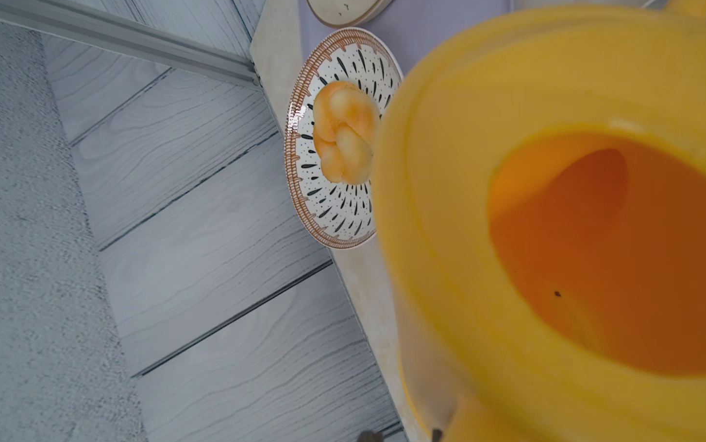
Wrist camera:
Quick one: depth of pixel (134, 335)? [cm] Just the number.
33.1
Is pixel (25, 382) at a shallower depth than pixel (206, 206)?
yes
Does pixel (314, 429) appear closer to the camera than pixel (116, 98) in this picture?
yes
Tell me the distance from the camera to pixel (181, 89). [cm] Just the number.
52.4
Guess how far pixel (102, 217) is from the lens. [cm] Just the number.
38.2
